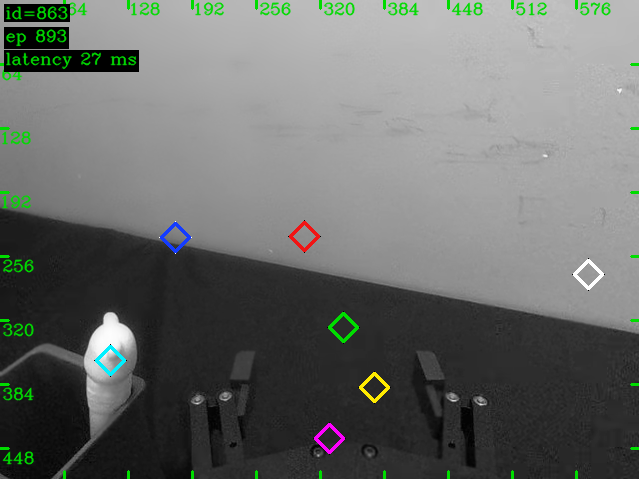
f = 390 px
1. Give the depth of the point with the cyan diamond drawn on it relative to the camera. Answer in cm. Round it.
About 14 centimeters
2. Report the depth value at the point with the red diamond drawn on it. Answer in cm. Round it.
About 44 centimeters
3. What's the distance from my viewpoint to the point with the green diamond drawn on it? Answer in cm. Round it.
About 36 centimeters
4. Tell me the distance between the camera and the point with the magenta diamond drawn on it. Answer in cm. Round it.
About 27 centimeters
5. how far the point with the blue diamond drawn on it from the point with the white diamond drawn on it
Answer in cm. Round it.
About 46 centimeters
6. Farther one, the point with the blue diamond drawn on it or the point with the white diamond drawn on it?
The point with the blue diamond drawn on it
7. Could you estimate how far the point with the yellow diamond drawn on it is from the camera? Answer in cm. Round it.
About 30 centimeters
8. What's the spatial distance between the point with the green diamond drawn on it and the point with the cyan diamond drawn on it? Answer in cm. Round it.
About 25 centimeters
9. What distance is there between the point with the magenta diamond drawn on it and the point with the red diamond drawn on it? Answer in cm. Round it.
About 22 centimeters
